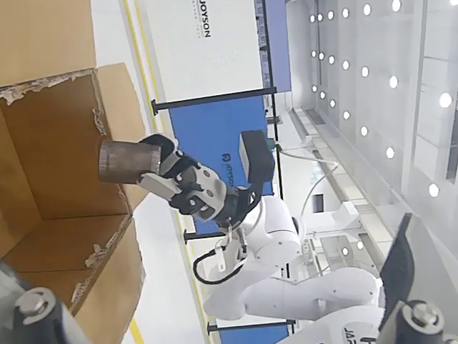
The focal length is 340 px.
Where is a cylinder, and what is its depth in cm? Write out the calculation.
Position in the image: (123, 160)
Edges: (99, 160), (158, 166)
Apparent size = sqrt((158 - 99)^2 + (166 - 160)^2) = 59 px
True size ≈ 6.8 cm
Depth = focal length * true size / apparent size = 340 * 6.8 / 59 = 39.2 cm
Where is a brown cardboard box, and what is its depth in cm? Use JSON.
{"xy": [2, 119], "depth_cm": 48.4}
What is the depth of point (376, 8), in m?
7.429
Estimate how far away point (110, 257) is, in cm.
46.0
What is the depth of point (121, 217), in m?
0.549
